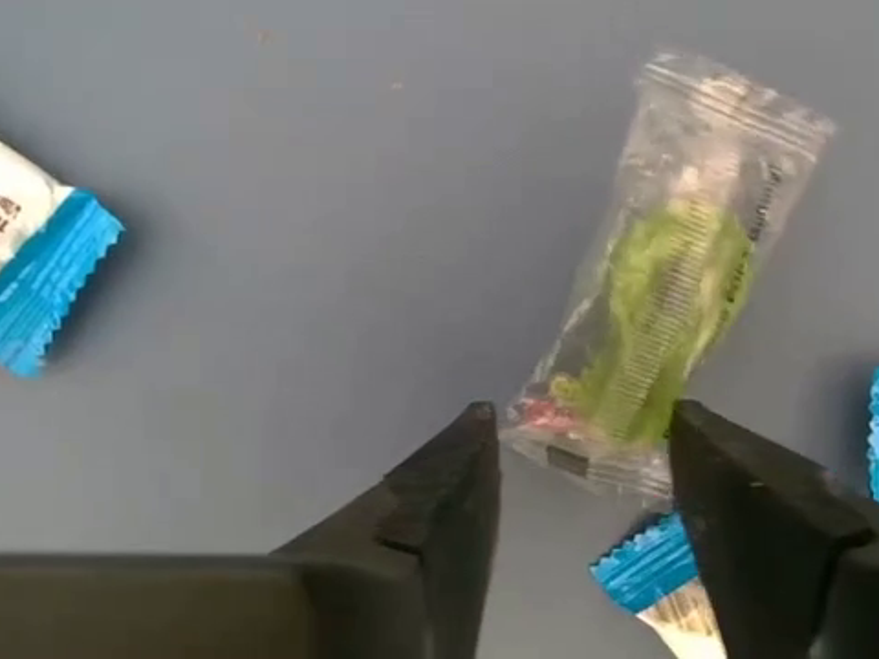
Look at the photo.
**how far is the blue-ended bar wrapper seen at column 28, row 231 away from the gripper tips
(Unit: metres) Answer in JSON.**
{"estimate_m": 0.097}

